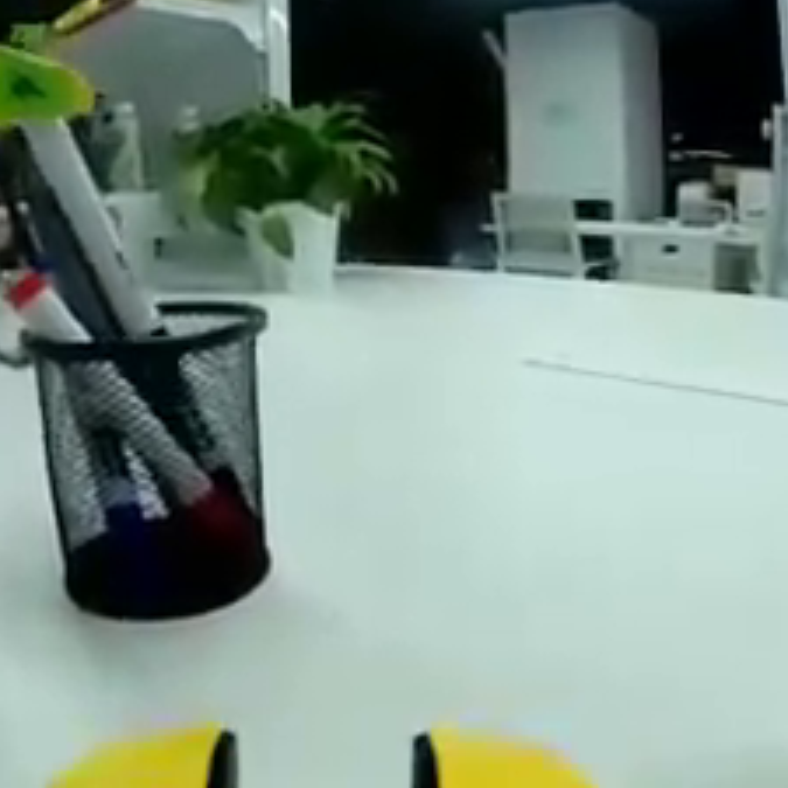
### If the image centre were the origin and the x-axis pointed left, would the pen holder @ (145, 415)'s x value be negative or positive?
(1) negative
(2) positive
2

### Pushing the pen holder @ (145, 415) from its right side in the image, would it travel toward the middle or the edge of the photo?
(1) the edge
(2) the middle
1

